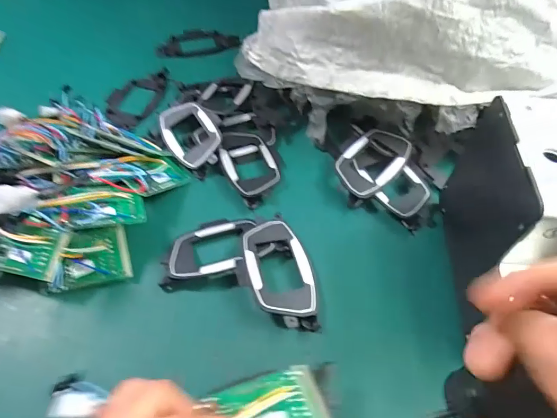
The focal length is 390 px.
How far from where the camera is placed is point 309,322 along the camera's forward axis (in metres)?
0.34

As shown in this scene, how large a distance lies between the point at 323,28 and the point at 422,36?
102 millimetres

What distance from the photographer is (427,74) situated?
1.386 ft

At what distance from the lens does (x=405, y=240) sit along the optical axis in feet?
1.27

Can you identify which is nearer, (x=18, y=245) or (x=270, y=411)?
(x=270, y=411)

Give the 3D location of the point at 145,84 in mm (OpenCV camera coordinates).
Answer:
(-185, -173, 536)

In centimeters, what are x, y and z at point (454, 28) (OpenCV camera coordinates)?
(17.4, -17.8, 38.2)

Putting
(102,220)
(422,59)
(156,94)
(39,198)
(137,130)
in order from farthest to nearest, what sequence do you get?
1. (156,94)
2. (137,130)
3. (422,59)
4. (102,220)
5. (39,198)

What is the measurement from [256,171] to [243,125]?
2.62 inches

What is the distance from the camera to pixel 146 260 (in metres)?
0.37

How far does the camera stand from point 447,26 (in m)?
0.38

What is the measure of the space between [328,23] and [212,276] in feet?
0.94

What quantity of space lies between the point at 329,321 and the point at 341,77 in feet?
0.86

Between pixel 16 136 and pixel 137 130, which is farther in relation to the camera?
pixel 137 130

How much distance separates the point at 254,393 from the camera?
27.2 centimetres

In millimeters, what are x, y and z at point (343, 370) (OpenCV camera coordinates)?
(52, 130, 311)

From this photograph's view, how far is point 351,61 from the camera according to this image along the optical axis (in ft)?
1.39

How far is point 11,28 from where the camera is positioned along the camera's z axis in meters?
0.77

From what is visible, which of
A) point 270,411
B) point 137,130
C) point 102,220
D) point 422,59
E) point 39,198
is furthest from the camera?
point 137,130

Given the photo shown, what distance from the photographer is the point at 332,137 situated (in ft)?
1.62

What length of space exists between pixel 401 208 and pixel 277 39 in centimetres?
24.9

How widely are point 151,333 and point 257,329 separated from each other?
95mm

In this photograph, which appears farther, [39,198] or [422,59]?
[422,59]
